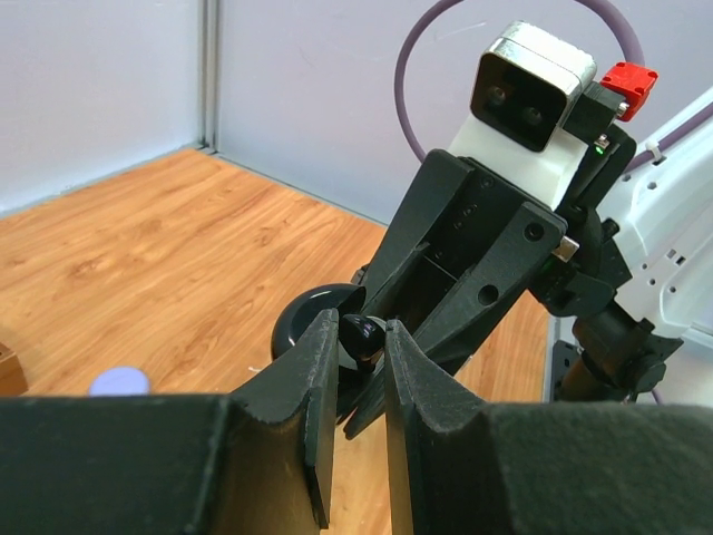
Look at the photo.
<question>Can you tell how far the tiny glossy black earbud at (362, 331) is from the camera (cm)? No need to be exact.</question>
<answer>14</answer>
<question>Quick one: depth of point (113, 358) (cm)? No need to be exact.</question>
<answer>43</answer>
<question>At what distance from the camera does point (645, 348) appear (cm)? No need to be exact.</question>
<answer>41</answer>
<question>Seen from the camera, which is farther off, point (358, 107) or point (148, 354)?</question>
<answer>point (358, 107)</answer>
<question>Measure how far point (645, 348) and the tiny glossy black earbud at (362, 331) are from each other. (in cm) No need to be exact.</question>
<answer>38</answer>
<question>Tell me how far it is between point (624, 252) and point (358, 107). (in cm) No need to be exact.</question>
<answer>57</answer>
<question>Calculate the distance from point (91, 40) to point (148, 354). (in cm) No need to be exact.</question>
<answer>47</answer>
